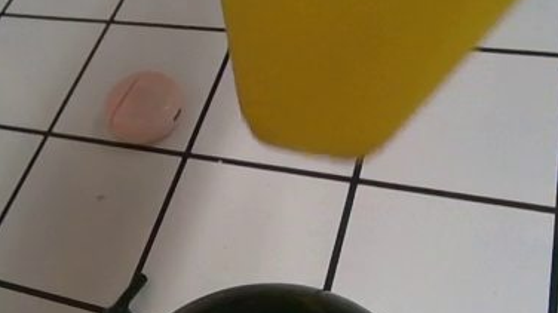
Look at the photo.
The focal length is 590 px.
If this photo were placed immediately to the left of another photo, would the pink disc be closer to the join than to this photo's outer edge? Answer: no
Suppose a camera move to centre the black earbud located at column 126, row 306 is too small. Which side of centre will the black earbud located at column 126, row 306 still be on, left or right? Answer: left
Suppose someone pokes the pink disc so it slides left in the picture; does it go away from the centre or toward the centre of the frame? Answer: away from the centre
